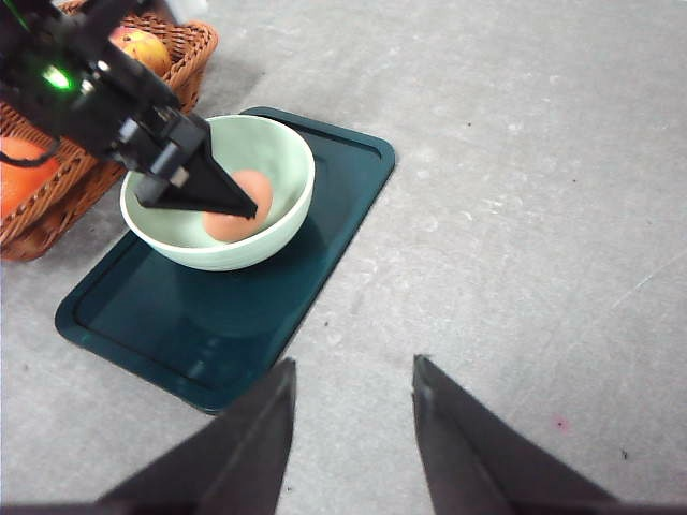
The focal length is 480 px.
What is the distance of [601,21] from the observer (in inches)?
21.34

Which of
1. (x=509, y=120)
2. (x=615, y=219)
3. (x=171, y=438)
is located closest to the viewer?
(x=171, y=438)

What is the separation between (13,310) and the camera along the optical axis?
1.179 ft

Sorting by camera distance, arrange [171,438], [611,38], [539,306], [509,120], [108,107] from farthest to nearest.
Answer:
[611,38] → [509,120] → [539,306] → [171,438] → [108,107]

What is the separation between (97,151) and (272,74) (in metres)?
0.297

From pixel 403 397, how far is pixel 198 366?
13.6 centimetres

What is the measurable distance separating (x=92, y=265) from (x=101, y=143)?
6.25 inches

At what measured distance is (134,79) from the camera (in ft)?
0.826

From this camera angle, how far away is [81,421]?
0.308m

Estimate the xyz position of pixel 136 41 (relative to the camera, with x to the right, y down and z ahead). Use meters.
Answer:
(-0.187, -0.187, 0.423)

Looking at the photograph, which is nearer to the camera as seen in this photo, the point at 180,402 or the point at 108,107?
the point at 108,107

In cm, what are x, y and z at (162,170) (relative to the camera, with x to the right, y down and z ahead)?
(-10.6, -4.8, 27.2)

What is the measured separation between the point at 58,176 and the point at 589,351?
0.383 m

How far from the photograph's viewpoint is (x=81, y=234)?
400 millimetres

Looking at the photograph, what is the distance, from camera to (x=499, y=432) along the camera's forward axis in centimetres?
8.6

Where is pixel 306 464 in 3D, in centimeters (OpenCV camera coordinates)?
(-2.7, 12.2, 28.7)

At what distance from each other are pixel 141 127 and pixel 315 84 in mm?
275

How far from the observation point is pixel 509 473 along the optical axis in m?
0.074

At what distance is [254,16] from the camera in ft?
1.932

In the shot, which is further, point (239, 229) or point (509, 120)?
point (509, 120)

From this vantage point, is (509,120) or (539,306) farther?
(509,120)

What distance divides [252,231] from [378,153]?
0.142 metres

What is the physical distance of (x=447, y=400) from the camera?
98 millimetres
